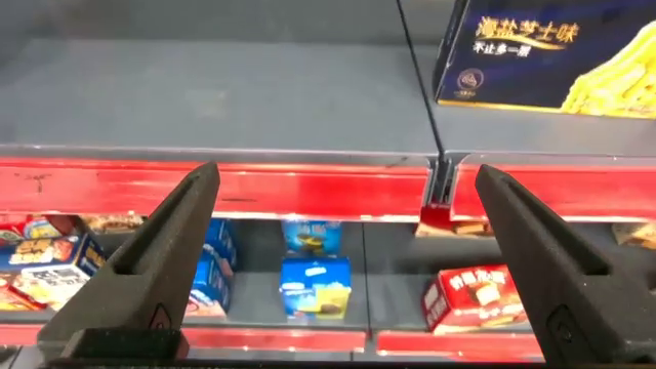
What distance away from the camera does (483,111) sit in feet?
0.825

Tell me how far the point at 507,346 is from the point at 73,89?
69.2cm

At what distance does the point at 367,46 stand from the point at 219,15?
0.153 meters

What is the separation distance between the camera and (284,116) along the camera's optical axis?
246mm

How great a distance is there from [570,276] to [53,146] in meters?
0.280

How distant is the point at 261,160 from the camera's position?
0.224m

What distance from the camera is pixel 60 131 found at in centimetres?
23.2

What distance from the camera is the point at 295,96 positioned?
26.1 centimetres

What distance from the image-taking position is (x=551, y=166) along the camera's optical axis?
0.220m

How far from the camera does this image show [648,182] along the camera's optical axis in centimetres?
22.2

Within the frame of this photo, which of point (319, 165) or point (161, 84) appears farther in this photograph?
point (161, 84)

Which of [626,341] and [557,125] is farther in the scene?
[557,125]

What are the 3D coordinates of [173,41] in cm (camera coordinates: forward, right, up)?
(30.7, -14.1, 13.1)

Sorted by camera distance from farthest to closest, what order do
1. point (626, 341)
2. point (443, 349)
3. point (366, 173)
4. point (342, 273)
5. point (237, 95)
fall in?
point (443, 349)
point (342, 273)
point (237, 95)
point (366, 173)
point (626, 341)

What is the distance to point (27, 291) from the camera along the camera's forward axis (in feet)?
1.640

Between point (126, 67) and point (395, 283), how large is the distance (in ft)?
1.711

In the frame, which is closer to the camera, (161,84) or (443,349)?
(161,84)

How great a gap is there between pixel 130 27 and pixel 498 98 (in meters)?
0.337

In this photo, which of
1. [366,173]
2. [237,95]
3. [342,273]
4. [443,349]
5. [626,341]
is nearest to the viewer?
[626,341]

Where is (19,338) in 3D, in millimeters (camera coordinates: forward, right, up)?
(555, -511, -259)

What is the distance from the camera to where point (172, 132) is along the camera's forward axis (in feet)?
0.771

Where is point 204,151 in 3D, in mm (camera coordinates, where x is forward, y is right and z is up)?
(223, -81, 22)

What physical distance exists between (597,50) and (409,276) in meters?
0.479
